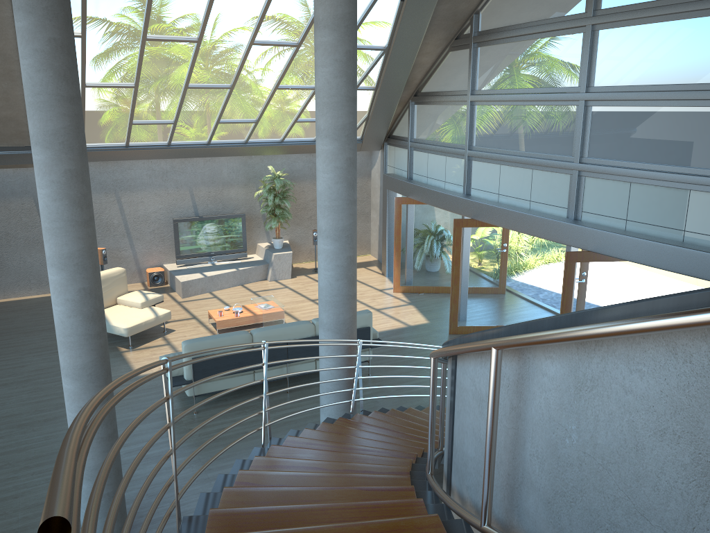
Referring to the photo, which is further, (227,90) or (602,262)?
(227,90)

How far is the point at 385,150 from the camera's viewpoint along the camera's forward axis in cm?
1419

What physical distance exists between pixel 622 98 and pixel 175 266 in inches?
375

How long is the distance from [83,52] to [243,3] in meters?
2.33

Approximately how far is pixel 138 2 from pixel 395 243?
6.53 m

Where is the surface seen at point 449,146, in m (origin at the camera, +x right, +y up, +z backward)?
(1.68, 2.12, -10.89)

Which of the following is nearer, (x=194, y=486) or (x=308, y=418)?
(x=194, y=486)

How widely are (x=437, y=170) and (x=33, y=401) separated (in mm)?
7541

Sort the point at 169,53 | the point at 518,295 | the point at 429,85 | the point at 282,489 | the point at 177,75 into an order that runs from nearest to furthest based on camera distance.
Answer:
the point at 282,489, the point at 169,53, the point at 177,75, the point at 518,295, the point at 429,85

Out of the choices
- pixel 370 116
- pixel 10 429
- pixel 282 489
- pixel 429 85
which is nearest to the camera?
pixel 282 489

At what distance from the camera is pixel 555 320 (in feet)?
6.05

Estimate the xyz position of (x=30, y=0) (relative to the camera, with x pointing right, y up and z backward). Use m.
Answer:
(-2.24, 1.83, -4.24)

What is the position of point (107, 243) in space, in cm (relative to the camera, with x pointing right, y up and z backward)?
(-520, 49, -1290)

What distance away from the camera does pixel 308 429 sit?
4.88 m

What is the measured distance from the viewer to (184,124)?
11.2 meters

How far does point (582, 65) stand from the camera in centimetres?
775

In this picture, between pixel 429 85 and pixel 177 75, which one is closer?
pixel 177 75

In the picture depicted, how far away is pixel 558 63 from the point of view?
8.19m

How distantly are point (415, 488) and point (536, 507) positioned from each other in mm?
1320

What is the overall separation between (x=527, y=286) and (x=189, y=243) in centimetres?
716

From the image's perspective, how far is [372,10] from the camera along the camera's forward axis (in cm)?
900

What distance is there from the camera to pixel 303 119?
39.5 feet

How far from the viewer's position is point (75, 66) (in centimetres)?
454
